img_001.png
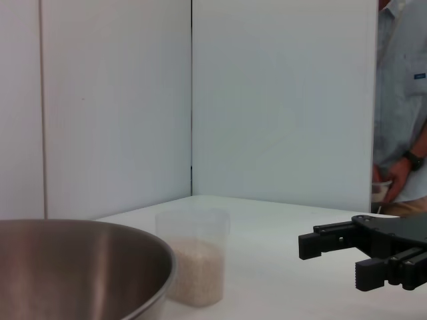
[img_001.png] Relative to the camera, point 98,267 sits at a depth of 346 mm.
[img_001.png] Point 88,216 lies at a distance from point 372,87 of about 553 mm.
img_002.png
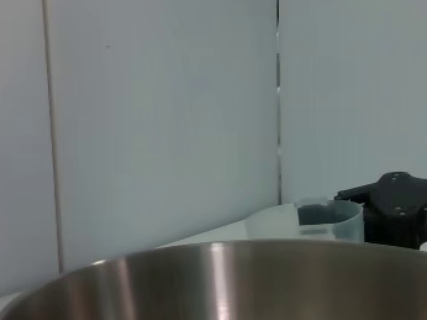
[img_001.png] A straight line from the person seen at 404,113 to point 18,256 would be 972 mm long.
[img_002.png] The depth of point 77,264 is 705 mm.
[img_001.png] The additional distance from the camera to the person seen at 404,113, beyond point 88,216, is 318 mm.
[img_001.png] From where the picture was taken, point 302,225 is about 668 mm away.
